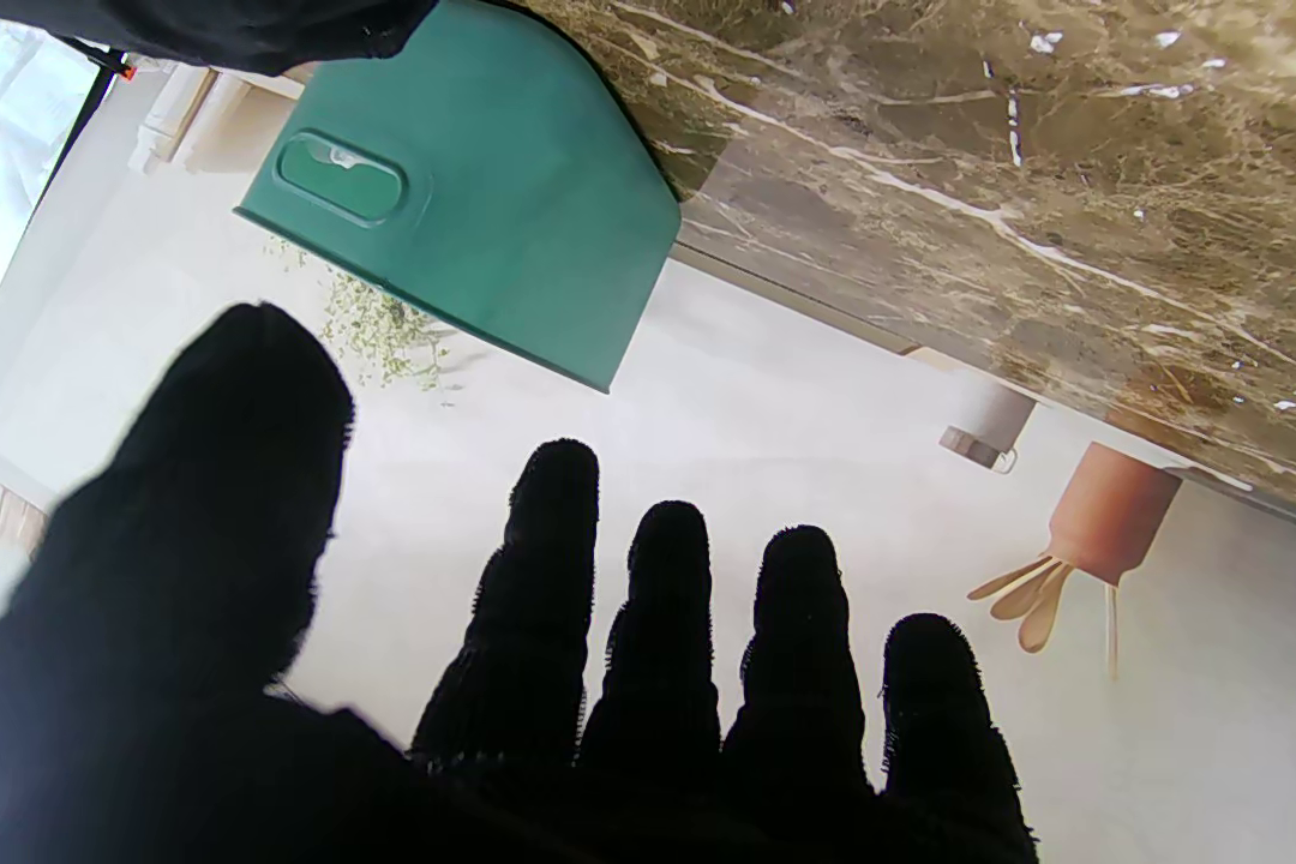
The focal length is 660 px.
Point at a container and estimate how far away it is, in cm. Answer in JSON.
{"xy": [507, 204], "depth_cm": 31.1}
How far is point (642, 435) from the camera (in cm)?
66.6
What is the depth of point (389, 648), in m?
0.718
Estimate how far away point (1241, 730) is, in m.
0.478
